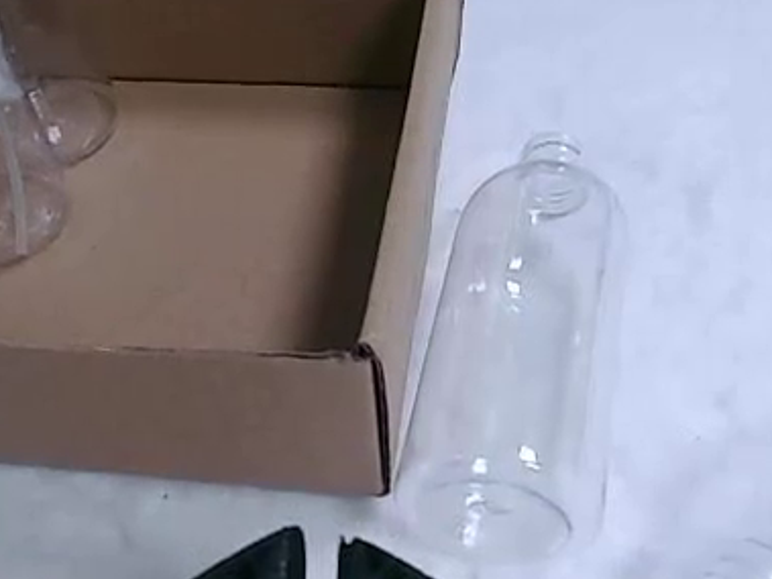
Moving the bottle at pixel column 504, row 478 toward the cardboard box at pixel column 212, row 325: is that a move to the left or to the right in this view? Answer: Left.
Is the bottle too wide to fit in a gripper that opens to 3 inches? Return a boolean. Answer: False
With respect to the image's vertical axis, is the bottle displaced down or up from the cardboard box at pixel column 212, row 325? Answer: Down.
